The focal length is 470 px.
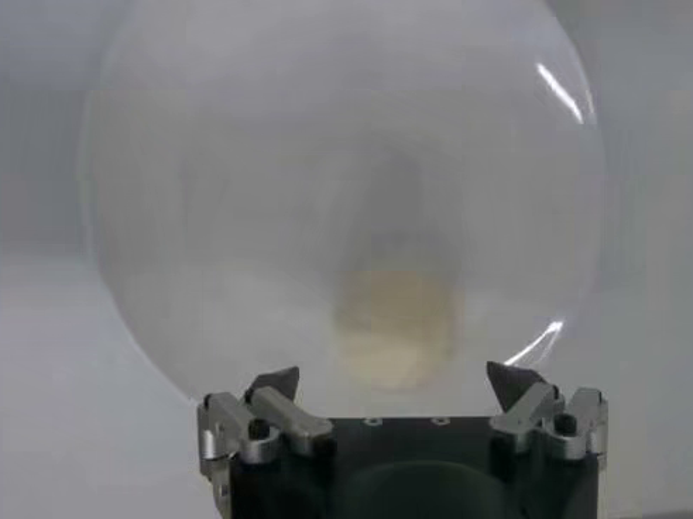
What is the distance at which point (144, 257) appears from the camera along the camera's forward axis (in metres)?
0.264

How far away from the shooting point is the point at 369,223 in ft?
0.953

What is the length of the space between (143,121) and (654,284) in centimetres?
36.5

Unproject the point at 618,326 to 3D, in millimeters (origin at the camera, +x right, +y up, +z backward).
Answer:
(206, -51, -337)

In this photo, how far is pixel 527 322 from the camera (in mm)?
315

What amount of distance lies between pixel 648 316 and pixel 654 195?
0.093m

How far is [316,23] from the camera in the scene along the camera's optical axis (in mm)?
267

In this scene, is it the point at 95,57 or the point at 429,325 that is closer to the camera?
the point at 95,57

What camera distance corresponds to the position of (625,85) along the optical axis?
31.8cm

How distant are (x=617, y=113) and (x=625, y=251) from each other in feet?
0.328

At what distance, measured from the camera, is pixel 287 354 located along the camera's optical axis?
0.288 metres

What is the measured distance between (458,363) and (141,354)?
0.197 metres

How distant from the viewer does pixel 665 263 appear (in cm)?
33.9

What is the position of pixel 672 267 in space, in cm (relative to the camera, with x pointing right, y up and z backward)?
(25.2, -0.6, -34.2)

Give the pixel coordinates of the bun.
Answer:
(395, 323)

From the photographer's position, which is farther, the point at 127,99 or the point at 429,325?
the point at 429,325

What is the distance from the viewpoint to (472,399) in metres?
0.316
